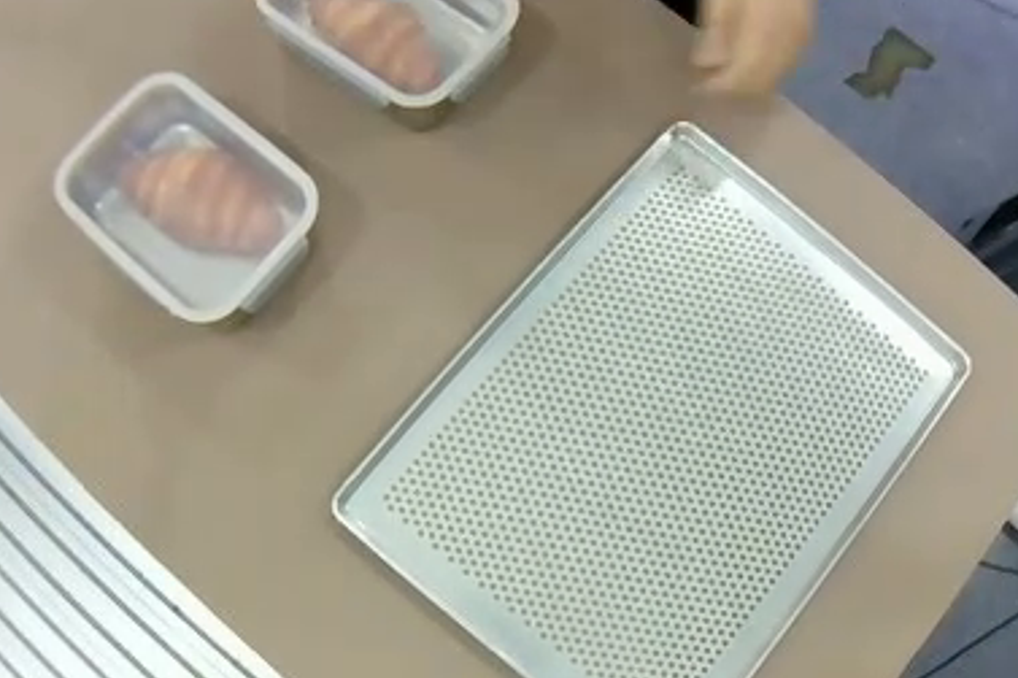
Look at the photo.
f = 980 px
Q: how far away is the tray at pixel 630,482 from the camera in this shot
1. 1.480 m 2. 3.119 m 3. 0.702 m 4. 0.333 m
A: 3
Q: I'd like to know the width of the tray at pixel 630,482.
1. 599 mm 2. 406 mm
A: 2
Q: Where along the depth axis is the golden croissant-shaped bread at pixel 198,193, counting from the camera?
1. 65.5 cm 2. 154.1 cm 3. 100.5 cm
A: 1
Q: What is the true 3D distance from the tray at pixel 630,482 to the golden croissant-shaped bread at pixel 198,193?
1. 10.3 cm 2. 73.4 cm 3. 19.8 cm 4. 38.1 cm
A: 4
